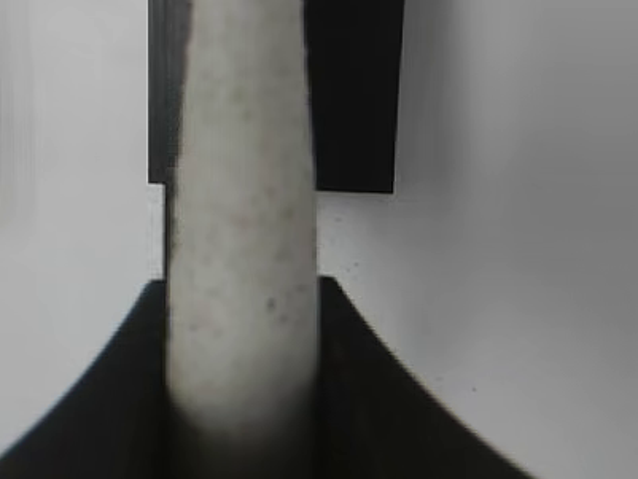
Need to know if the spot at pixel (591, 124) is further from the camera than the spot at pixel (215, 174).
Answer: Yes.
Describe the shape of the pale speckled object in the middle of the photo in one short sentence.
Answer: It is long and roughly cylindrical, like a thick rod.
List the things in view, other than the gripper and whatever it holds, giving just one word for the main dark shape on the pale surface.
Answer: Rectangle
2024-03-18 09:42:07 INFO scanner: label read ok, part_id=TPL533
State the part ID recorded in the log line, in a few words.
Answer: Part ID TPL533
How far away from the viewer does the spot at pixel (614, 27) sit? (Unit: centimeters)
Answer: 24.1 cm.
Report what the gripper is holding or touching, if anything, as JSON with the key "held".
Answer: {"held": "long pale speckled object"}
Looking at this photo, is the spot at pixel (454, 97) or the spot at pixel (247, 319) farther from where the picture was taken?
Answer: The spot at pixel (454, 97).
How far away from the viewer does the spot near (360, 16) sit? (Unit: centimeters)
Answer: 23.4 cm.
